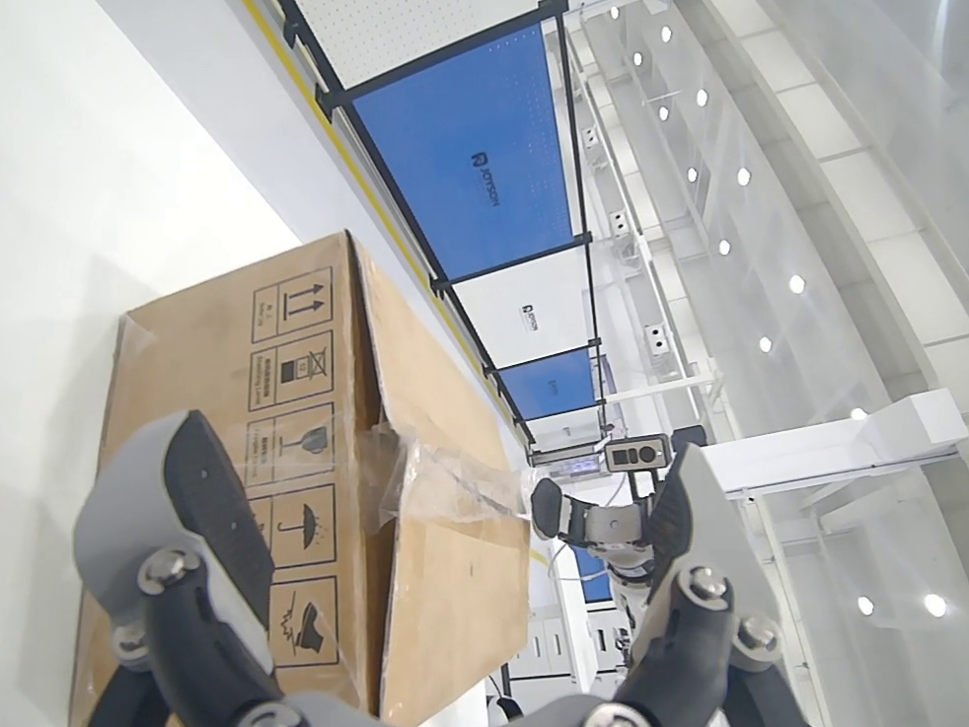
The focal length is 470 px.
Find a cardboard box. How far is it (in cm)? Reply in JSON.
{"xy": [299, 350], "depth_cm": 22.9}
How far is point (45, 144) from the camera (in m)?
0.258
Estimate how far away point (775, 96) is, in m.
4.571
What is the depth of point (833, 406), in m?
4.876
